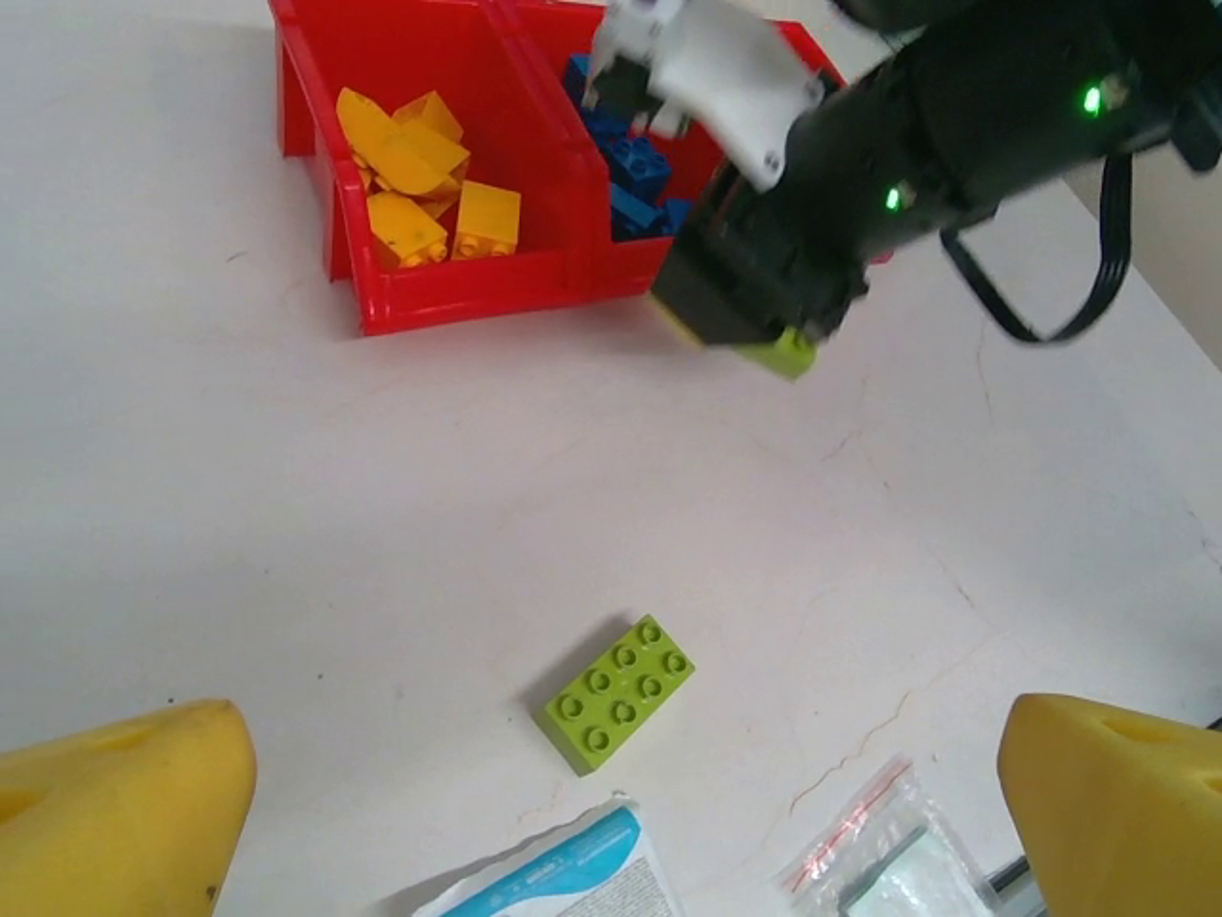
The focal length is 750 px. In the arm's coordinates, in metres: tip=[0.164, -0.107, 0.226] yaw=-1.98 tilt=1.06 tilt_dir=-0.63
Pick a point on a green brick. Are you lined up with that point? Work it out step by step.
Green brick: pixel (608, 702)
Where the gripper would land if lowered straight down: (410, 865)
Error right in the image ~ 0.068 m
Error up in the image ~ 0.059 m
Image right, in the arm's axes = (cos(yaw), sin(yaw)) = (cos(-1.98), sin(-1.98)) = (-0.398, -0.917)
Image up, in the arm's axes = (-sin(yaw), cos(yaw)) = (0.917, -0.398)
Move = error right * image right + error up * image up = 0.068 * (-0.398, -0.917) + 0.059 * (0.917, -0.398) = (0.027, -0.086) m
New position = tip + move = (0.164, -0.107) + (0.027, -0.086) = (0.191, -0.193) m
Distance to move = sqrt(0.027**2 + (-0.086)**2) = 0.090 m
Lined up (within 0.02 m)? 0.090 >= 0.02, so no
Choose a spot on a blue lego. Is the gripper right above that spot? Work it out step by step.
Blue lego: pixel (638, 167)
Where the gripper would land if lowered straight down: (410, 865)
Error right in the image ~ 0.076 m
Error up in the image ~ 0.360 m
Image right, in the arm's axes = (cos(yaw), sin(yaw)) = (cos(-1.98), sin(-1.98)) = (-0.398, -0.917)
Image up, in the arm's axes = (-sin(yaw), cos(yaw)) = (0.917, -0.398)
Move = error right * image right + error up * image up = 0.076 * (-0.398, -0.917) + 0.360 * (0.917, -0.398) = (0.300, -0.213) m
New position = tip + move = (0.164, -0.107) + (0.300, -0.213) = (0.464, -0.320) m
Distance to move = sqrt(0.300**2 + (-0.213)**2) = 0.368 m
Lined up (within 0.02 m)? 0.368 >= 0.02, so no
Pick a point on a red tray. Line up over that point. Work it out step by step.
Red tray: pixel (493, 56)
Where the gripper would land if lowered straight down: (410, 865)
Error right in the image ~ -0.017 m (measured in the arm's xy plane; from this camera angle, the point appears right of the landing spot)
Error up in the image ~ 0.382 m
Image right, in the arm's axes = (cos(yaw), sin(yaw)) = (cos(-1.98), sin(-1.98)) = (-0.398, -0.917)
Image up, in the arm's axes = (-sin(yaw), cos(yaw)) = (0.917, -0.398)
Move = error right * image right + error up * image up = -0.017 * (-0.398, -0.917) + 0.382 * (0.917, -0.398) = (0.357, -0.136) m
New position = tip + move = (0.164, -0.107) + (0.357, -0.136) = (0.521, -0.243) m
Distance to move = sqrt(0.357**2 + (-0.136)**2) = 0.382 m
Lined up to begin with (within 0.02 m)? 0.382 >= 0.02, so no
